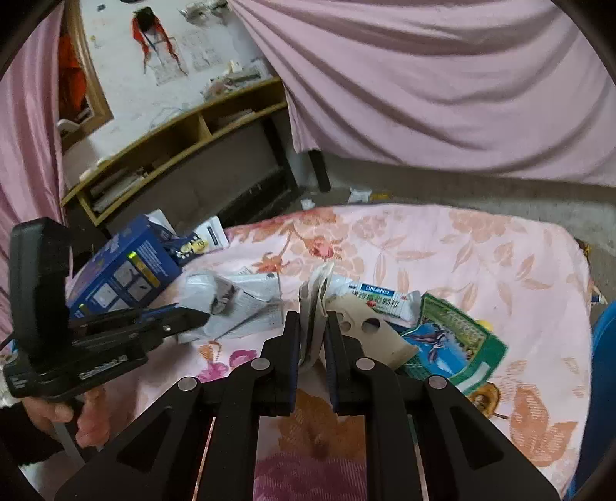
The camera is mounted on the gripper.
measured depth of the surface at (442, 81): 54 cm
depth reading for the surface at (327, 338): 10 cm
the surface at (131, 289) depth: 21 cm
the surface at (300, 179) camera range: 145 cm
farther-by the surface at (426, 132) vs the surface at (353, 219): 46 cm
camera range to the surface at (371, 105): 75 cm
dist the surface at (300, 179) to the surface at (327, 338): 146 cm
